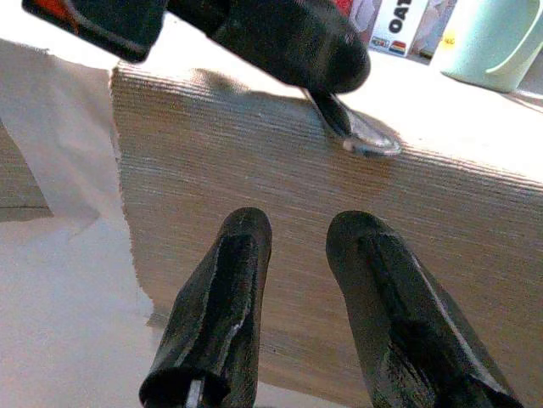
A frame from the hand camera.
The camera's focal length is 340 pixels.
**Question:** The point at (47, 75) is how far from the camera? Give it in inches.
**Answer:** approx. 4.8 in

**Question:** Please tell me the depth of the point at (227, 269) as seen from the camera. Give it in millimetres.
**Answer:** approx. 67 mm

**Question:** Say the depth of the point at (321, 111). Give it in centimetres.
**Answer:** approx. 12.2 cm

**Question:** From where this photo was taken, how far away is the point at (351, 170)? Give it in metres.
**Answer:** approx. 0.126 m

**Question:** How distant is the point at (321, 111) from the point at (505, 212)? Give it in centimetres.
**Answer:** approx. 7.8 cm

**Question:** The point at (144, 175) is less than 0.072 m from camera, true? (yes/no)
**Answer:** no

